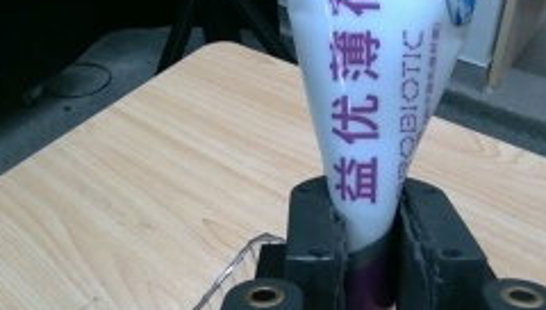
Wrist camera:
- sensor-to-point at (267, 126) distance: 40 cm
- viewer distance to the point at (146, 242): 32 cm
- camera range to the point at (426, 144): 36 cm
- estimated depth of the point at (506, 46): 131 cm
